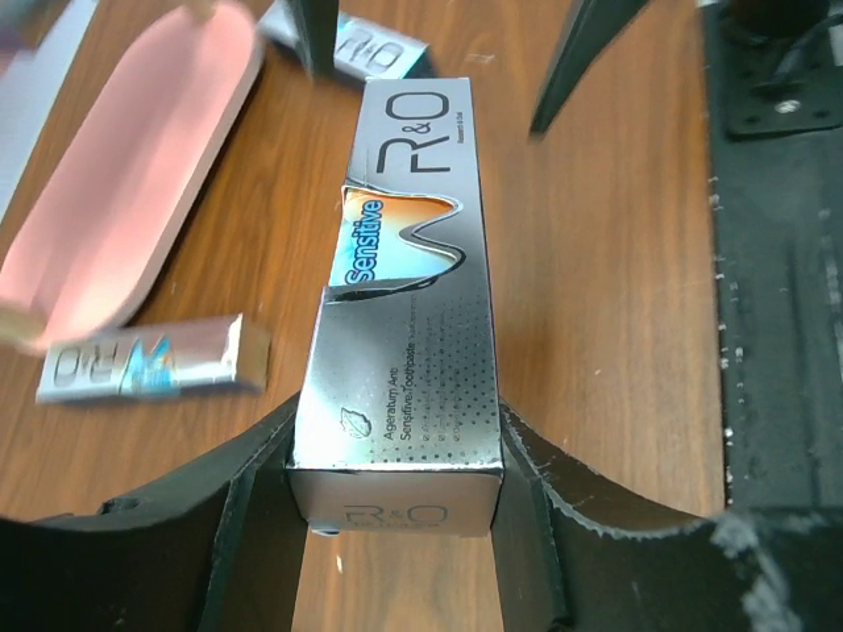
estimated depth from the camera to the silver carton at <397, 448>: 10.8 cm
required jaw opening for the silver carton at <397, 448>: 4.5 cm
